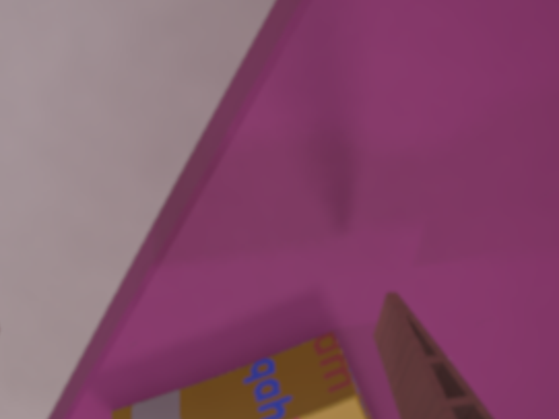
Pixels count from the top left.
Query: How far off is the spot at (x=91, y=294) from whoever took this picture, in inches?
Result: ~45.9 in
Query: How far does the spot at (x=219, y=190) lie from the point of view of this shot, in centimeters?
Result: ~14.6 cm
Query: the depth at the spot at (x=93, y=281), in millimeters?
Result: ~1149 mm
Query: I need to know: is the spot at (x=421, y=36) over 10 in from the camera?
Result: No
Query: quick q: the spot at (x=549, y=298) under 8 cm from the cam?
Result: No
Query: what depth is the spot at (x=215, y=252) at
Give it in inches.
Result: ~6.2 in
